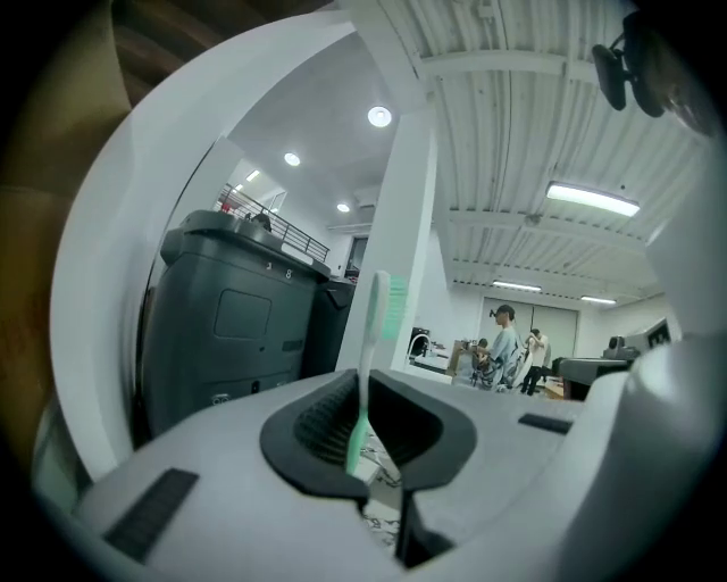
### I'd like to know the distance between the point at (357, 304) and the point at (348, 324). (in metres)
0.10 m.

### I'd like to know the distance between the point at (494, 209) and the point at (266, 376). (in metres)
3.02 m.

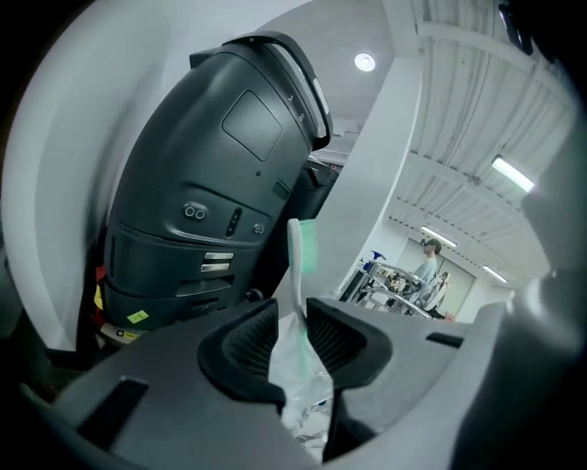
### I'd like to know the distance between the tall black machine at (210, 184) and the point at (420, 233). (in metres)
6.74 m.

### I'd like to know the distance between the point at (262, 242) and the point at (289, 146). (in metres)
0.38 m.

